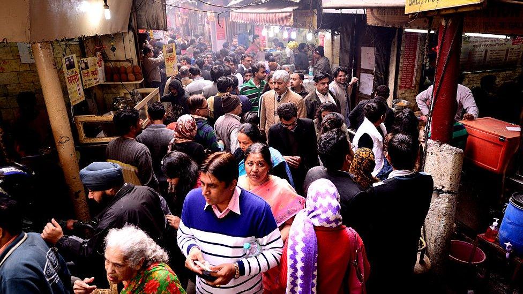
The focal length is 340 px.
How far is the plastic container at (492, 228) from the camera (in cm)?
398.8
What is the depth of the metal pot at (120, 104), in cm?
663.3
